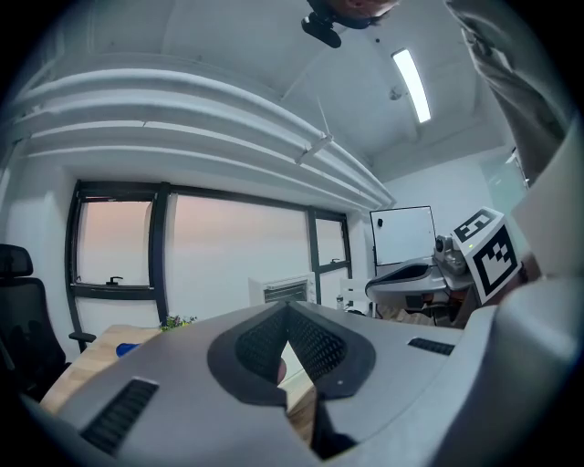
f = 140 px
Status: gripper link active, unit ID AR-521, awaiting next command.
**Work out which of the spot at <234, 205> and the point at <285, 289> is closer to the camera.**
point at <285, 289>

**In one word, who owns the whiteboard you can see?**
Unknown

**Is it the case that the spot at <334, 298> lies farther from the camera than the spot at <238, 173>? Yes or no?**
yes

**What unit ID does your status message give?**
The unit ID is AR-521.

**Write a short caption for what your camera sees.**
A wide-angle view past a gripper into a white room with dark-framed windows and pipes near the ceiling.

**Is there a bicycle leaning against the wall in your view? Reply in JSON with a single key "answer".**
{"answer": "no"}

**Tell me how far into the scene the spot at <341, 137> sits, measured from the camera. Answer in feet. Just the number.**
7.0

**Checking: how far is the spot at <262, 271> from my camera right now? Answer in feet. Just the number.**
4.5

